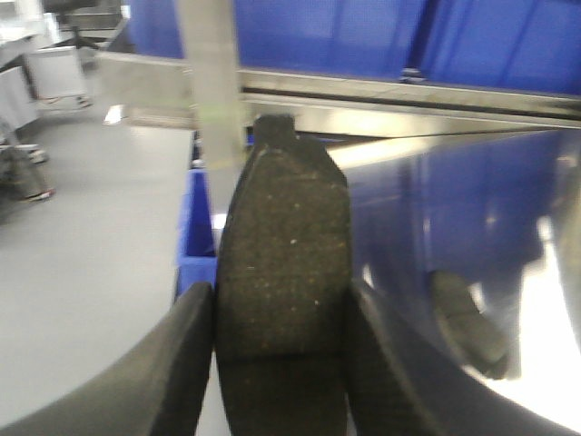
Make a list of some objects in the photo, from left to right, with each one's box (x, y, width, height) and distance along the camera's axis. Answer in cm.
- blue plastic bin: [128, 0, 55, 58]; 65.9 cm
- blue plastic bin: [234, 0, 192, 78]; 72.4 cm
- blue plastic bin: [421, 0, 160, 94]; 70.7 cm

